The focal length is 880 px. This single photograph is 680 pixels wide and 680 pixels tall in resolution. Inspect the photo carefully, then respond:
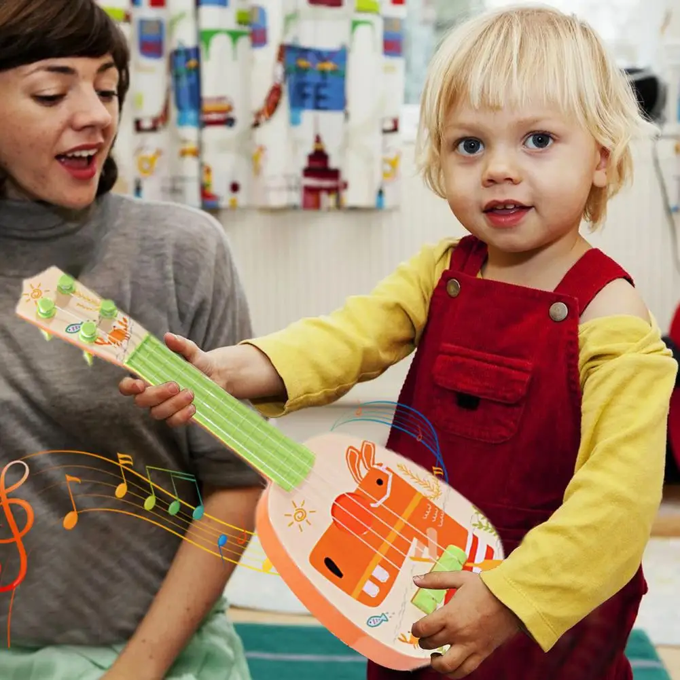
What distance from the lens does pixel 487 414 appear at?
1.83 feet

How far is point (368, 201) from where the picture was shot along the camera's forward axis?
2.07 meters

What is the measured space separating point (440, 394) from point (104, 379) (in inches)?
11.8

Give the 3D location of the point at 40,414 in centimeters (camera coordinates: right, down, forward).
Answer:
(-24, 6, 71)

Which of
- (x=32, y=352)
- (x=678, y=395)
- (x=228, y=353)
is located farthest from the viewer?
(x=678, y=395)

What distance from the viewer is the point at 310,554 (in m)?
0.52

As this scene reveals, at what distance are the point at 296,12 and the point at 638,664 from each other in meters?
1.49

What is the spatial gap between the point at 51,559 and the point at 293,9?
1566 millimetres

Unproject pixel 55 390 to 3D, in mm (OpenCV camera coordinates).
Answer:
(-231, 41, 712)

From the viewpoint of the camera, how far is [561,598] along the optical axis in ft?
1.65

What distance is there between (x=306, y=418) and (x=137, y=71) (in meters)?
1.60

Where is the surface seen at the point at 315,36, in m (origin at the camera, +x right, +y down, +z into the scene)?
(-0.05, -0.68, 1.98)

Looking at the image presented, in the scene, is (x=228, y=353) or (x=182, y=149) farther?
(x=182, y=149)

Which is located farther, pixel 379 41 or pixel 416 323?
pixel 379 41

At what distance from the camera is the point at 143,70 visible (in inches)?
78.7

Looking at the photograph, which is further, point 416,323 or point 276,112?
point 276,112

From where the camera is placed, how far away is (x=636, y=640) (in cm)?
137

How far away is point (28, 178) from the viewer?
2.38ft

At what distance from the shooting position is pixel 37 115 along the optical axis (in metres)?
0.70

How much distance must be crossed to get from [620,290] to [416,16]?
72.2 inches

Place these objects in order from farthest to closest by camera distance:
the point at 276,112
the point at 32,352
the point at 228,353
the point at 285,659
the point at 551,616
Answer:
1. the point at 276,112
2. the point at 285,659
3. the point at 32,352
4. the point at 228,353
5. the point at 551,616

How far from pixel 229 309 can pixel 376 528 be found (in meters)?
0.29

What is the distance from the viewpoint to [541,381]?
1.82ft
